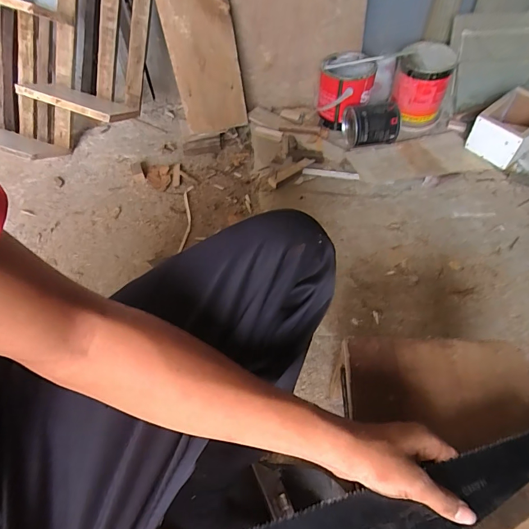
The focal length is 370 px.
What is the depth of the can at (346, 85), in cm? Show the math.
Opposite edges: (339, 53), (339, 129)
True size ≈ 21.8 cm
Size in the image = 129 - 53 = 76 px
Depth = focal length * true size / size in the image = 370 * 21.8 / 76 = 106.1 cm
